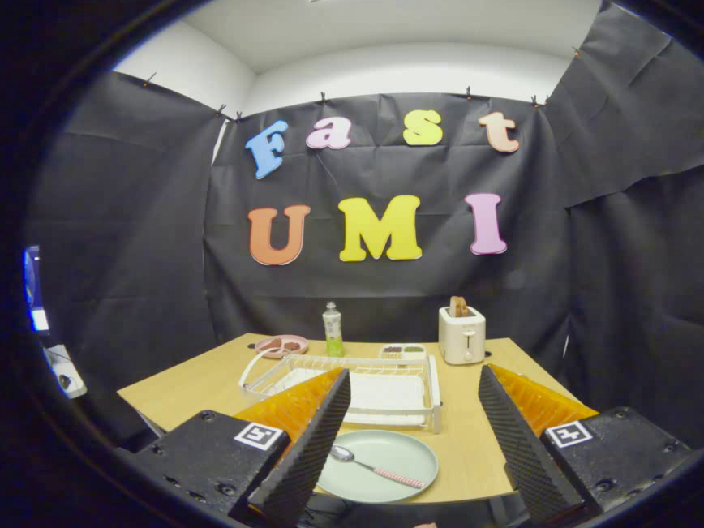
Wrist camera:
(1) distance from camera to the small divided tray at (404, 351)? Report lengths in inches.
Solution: About 33in.
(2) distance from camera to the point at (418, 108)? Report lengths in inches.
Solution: About 42in.
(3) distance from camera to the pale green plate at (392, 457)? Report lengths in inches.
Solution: About 12in.
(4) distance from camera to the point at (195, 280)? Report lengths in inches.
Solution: About 46in.
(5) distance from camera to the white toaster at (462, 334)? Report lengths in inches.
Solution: About 27in.
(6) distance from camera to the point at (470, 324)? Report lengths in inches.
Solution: About 26in.
